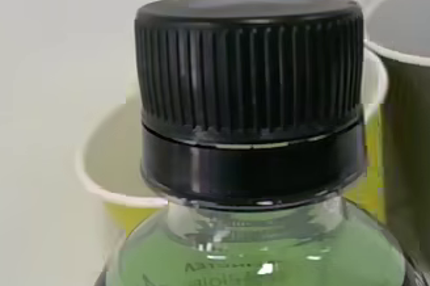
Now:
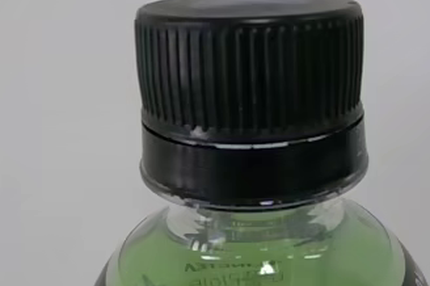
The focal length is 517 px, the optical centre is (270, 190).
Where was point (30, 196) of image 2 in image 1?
out of view
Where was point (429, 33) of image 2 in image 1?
out of view
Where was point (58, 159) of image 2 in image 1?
out of view
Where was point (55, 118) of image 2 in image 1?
out of view
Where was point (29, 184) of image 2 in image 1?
out of view
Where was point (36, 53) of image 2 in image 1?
out of view
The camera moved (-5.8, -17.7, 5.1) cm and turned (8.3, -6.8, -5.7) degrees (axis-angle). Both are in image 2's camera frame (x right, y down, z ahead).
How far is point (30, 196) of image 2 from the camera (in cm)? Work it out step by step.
Match in image 1: out of view, so can't triangulate
Depth by eye: about 31.7 cm
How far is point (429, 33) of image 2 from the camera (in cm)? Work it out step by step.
Match in image 1: out of view, so can't triangulate
Depth by eye: about 31.9 cm
